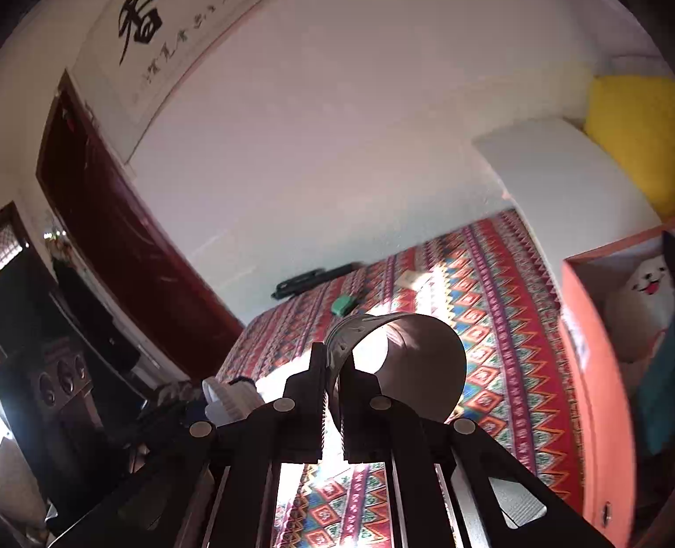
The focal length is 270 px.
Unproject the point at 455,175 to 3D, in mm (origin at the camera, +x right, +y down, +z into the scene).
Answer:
(318, -266, 654)

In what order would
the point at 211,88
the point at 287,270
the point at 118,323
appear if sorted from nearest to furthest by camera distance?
the point at 211,88, the point at 287,270, the point at 118,323

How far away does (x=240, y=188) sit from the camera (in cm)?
79.3

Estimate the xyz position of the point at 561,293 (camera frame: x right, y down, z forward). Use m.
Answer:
(0.351, 0.027, 0.318)

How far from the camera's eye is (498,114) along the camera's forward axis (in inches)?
20.66

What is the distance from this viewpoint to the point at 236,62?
561 mm

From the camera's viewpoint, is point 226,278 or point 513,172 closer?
point 513,172

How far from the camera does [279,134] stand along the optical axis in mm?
681

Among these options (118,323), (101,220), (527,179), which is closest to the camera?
(527,179)

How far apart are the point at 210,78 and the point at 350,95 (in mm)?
431

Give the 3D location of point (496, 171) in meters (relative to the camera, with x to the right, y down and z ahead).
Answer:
(0.349, -0.227, 0.492)

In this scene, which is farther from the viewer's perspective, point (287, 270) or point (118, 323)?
point (118, 323)

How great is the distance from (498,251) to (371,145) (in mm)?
412

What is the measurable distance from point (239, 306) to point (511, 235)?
1.014m

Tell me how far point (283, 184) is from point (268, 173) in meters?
0.059

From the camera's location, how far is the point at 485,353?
349mm

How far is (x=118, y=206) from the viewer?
1166mm

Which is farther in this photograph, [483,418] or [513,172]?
[513,172]

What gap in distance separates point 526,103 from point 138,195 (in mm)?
1379

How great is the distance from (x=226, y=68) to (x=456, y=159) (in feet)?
2.292

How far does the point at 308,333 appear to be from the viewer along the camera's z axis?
0.665m

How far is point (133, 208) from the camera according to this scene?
0.910 metres

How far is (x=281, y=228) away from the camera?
850 mm
